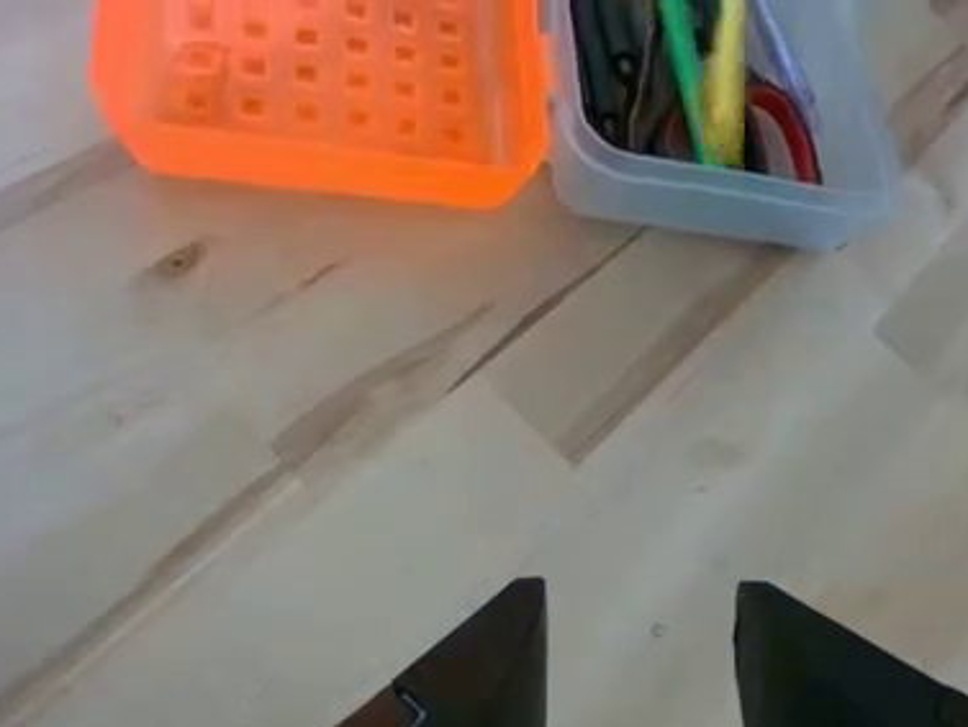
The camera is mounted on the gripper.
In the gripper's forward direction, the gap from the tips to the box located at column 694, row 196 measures 202 mm.
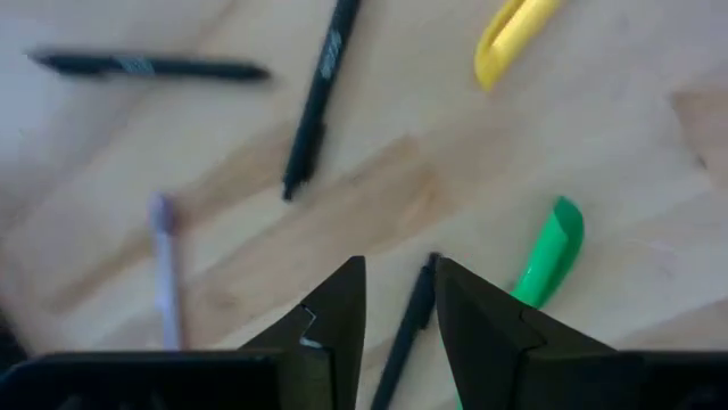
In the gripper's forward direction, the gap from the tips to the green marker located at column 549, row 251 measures 68 mm.
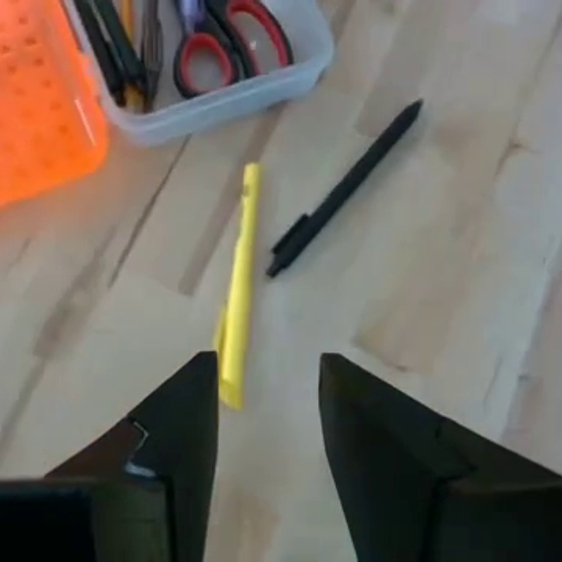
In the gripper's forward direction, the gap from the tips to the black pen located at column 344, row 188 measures 194 mm.
